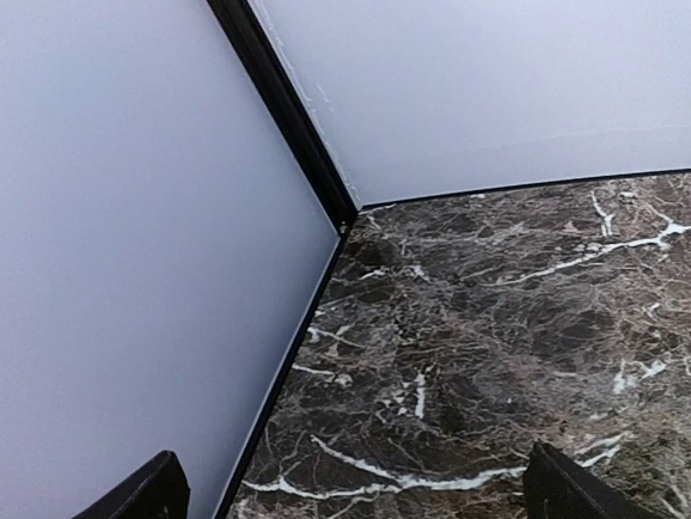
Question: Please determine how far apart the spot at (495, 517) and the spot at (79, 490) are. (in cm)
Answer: about 28.1 centimetres

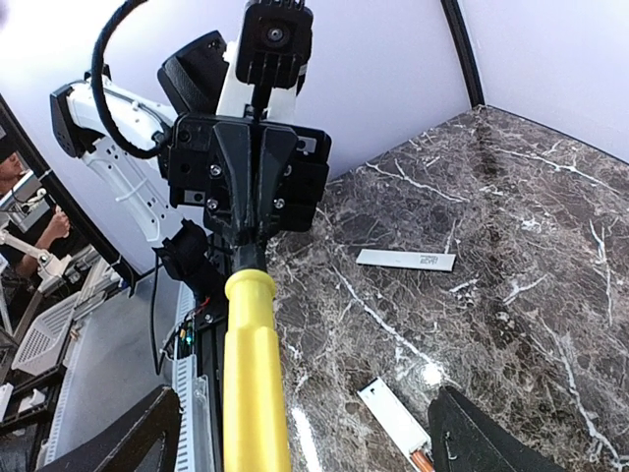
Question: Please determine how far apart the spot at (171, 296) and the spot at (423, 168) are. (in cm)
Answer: about 57.5 centimetres

